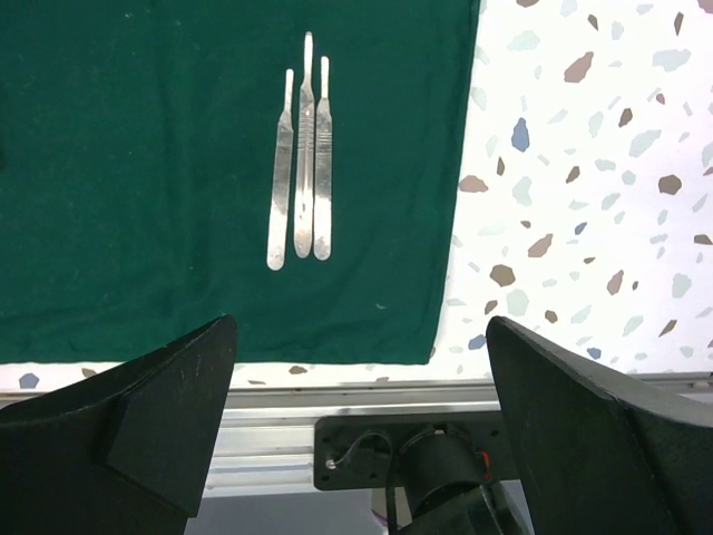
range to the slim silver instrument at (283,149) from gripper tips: 16.1 cm
